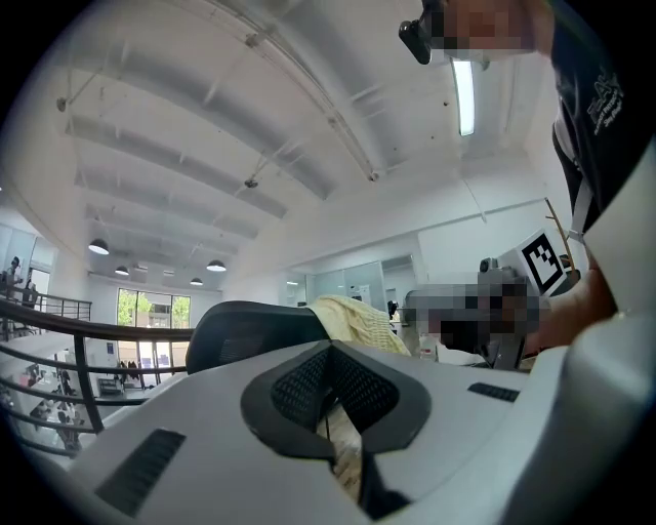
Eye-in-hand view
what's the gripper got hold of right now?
nothing that i can see
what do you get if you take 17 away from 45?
taking 17 away from 45 leaves 28.
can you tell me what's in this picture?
it's a fisheye view from a gripper in a bright white indoor space, with a dark chair back, a pale yellow knit cloth, a curved railing and a person on the right with a device that has a black and white marker.
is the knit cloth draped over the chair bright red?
no, it's pale yellow
Between the garment @ column 353, row 316 and the spot at column 337, row 189, which is nearer the lens? Use a full sentence.
Of the spot at column 337, row 189 and the garment @ column 353, row 316, the one in front from the camera's view is the garment @ column 353, row 316.
The spot at column 280, row 320 or the spot at column 314, row 150, farther from camera? Use a full sentence.
Of the two, the spot at column 280, row 320 and the spot at column 314, row 150, the farther is the spot at column 314, row 150.
